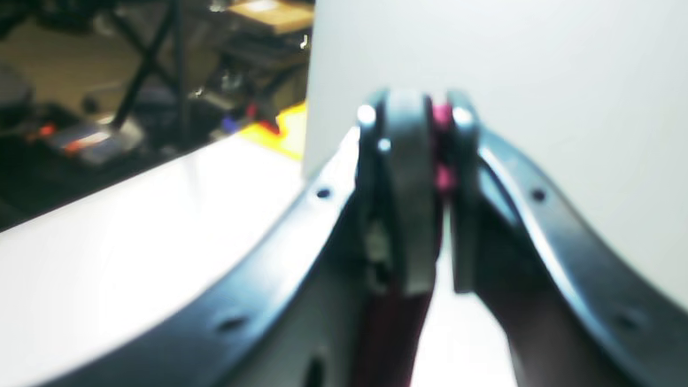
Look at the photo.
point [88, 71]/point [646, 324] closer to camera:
point [646, 324]
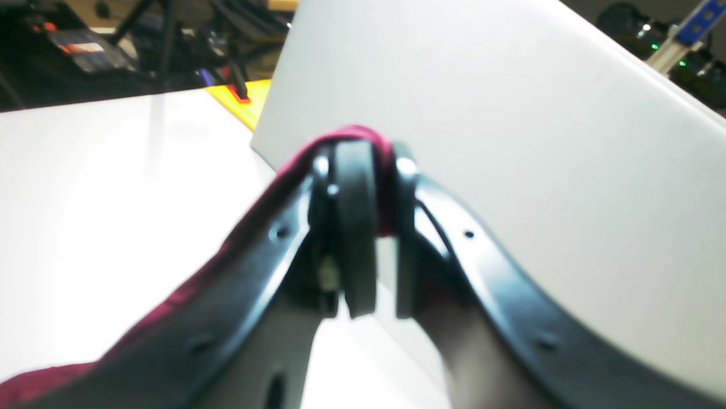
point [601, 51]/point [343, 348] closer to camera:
point [601, 51]
